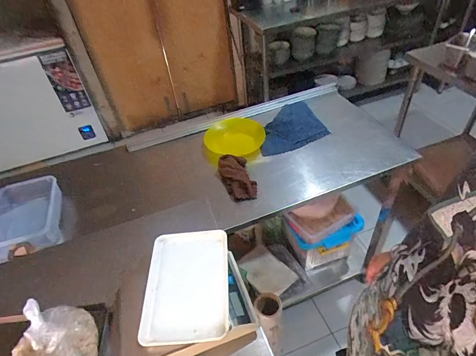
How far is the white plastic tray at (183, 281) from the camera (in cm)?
60.8
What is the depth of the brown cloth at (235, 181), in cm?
101.4
